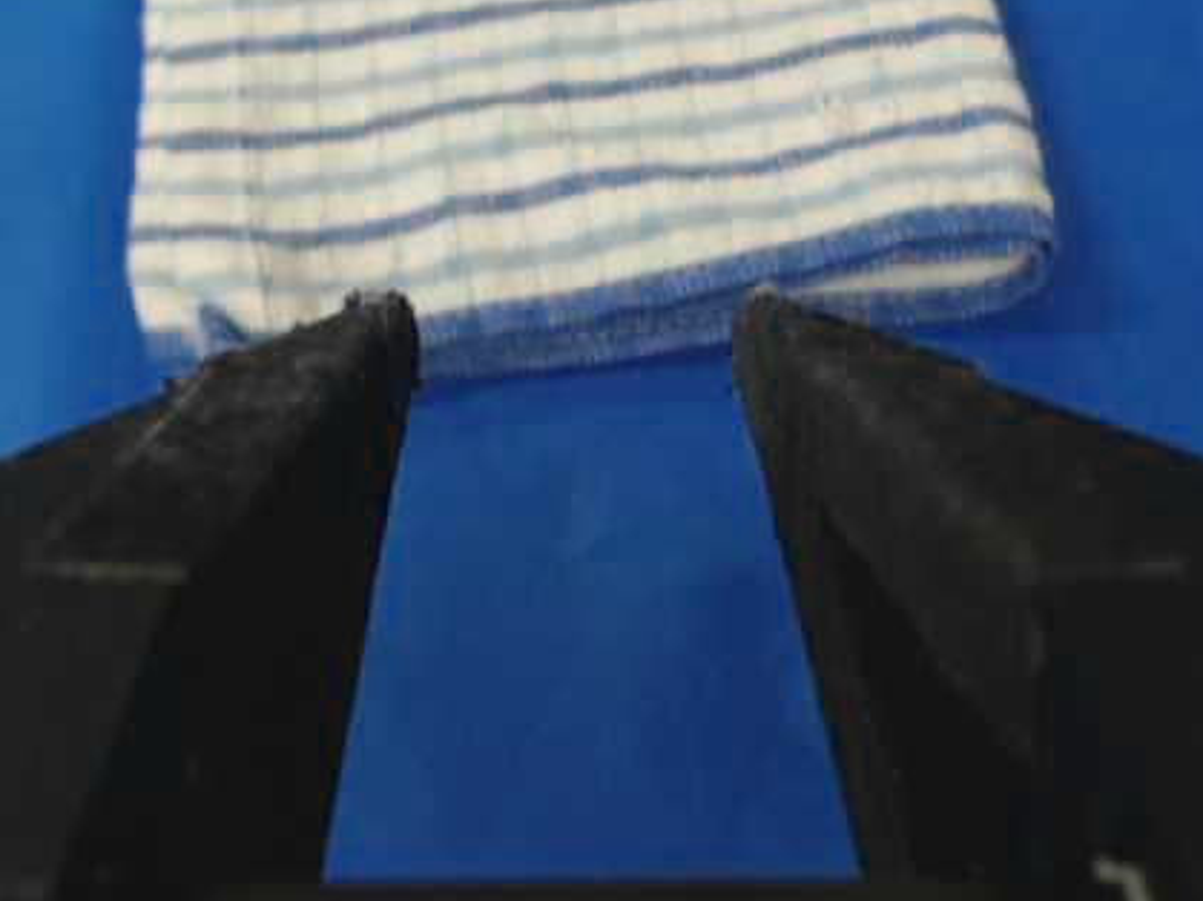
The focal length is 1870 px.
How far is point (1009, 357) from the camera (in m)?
0.363
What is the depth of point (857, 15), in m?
0.400
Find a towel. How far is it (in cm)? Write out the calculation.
Pixel: (569, 84)
Opposite edges: (139, 131), (1008, 50)
Size in pixels = sqrt((1008 - 139)^2 + (131 - 50)^2) = 873 px
True size: about 18.3 cm
Depth = focal length * true size / size in pixels = 1870 * 18.3 / 873 = 39.2 cm
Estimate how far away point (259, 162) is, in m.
0.388
